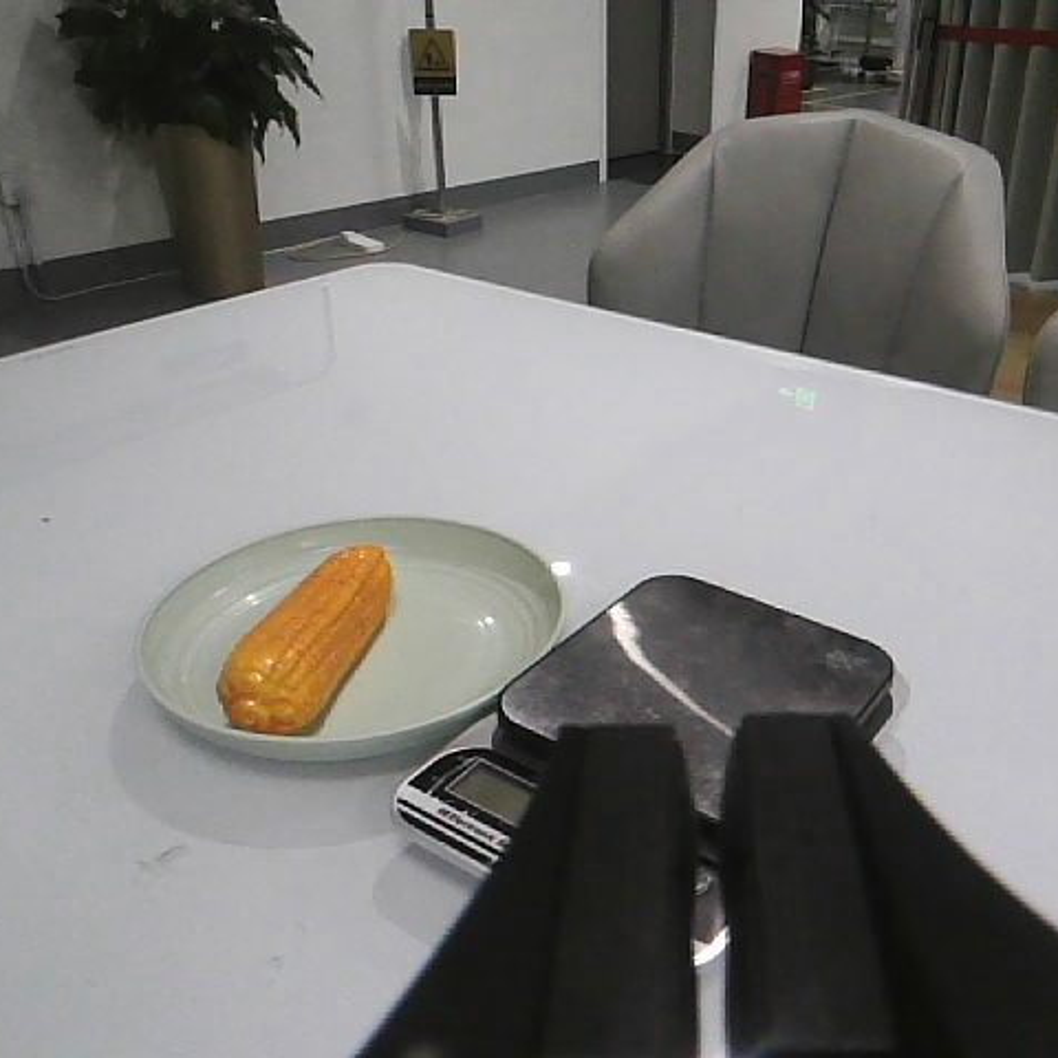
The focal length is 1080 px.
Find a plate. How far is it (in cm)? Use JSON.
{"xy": [477, 600], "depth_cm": 57.7}
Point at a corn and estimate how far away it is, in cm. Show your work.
Pixel: (296, 660)
Opposite edges: (277, 607), (347, 677)
Size in the image = √((347 - 277)² + (677 - 607)²) = 99 px
True size ≈ 4.5 cm
Distance = focal length × true size / size in the image = 1080 × 4.5 / 99 = 49.1 cm
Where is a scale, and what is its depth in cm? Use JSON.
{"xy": [693, 655], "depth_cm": 48.9}
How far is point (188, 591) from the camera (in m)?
0.55
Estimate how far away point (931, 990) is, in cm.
6.9
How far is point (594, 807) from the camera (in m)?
0.10
